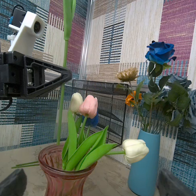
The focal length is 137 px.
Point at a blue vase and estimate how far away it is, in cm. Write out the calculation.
Pixel: (143, 165)
Endpoints: (139, 195), (150, 133)
Size in pixels = √((150 − 139)² + (195 − 133)²) = 63 px
True size ≈ 21.3 cm
Depth = focal length × true size ÷ size in pixels = 137 × 21.3 ÷ 63 = 46.3 cm
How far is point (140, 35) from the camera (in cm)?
69.6
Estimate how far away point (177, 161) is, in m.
0.568
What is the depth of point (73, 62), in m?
0.956
